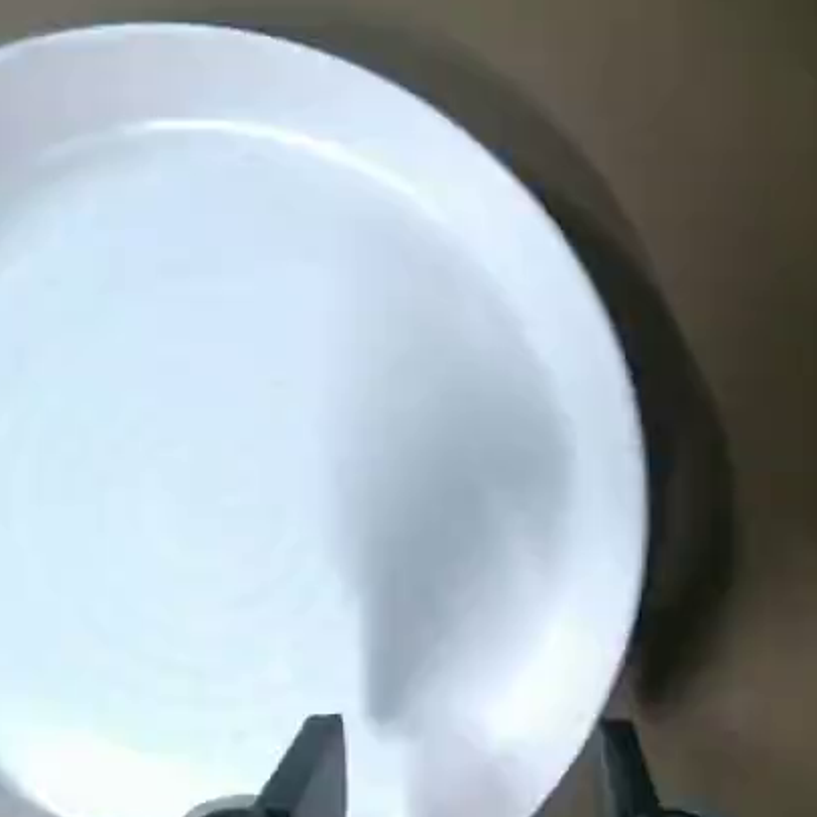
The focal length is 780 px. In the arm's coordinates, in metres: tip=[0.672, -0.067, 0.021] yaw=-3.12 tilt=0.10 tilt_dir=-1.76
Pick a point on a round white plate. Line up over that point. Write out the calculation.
Round white plate: at (212, 450)
Going straight down, the gripper lands at: (473, 740)
Gap right in the image ≈ -0.055 m
Gap up in the image ≈ 0.060 m
Image right, in the arm's axes = (cos(yaw), sin(yaw)) = (cos(-3.12), sin(-3.12)) = (-1.000, -0.022)
Image up, in the arm's axes = (-sin(yaw), cos(yaw)) = (0.022, -1.000)
Move = gap right × image right + gap up × image up = -0.055 × (-1.000, -0.022) + 0.060 × (0.022, -1.000) = (0.056, -0.059) m
Target = tip + move = (0.672, -0.067) + (0.056, -0.059) = (0.728, -0.126) m
Distance to move = √(0.056² + (-0.059)²) = 0.081 m
Already lined up (within 0.02 m)? 0.081 ≥ 0.02, so no
